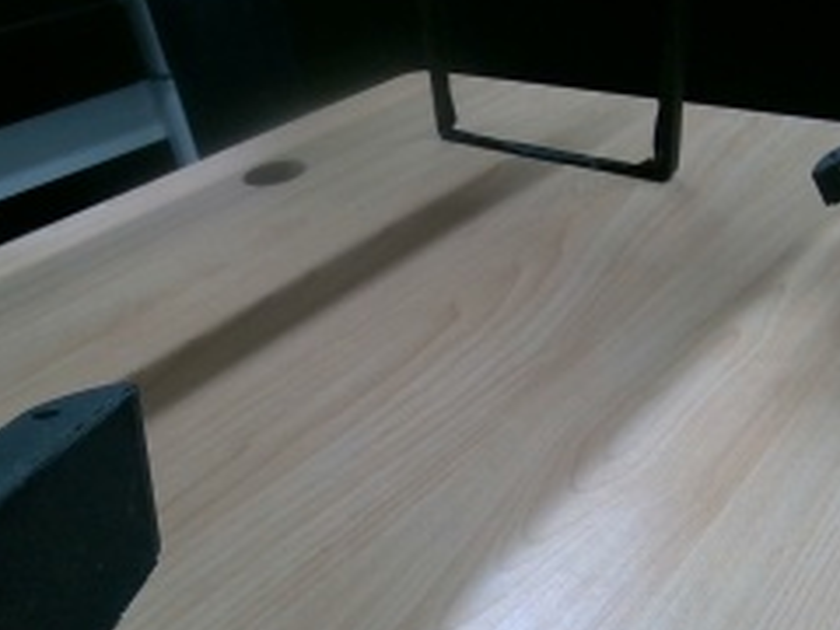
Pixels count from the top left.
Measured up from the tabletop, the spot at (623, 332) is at 0.0 inches.
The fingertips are 5.3 inches off the tabletop.
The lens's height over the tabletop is 8.2 inches.
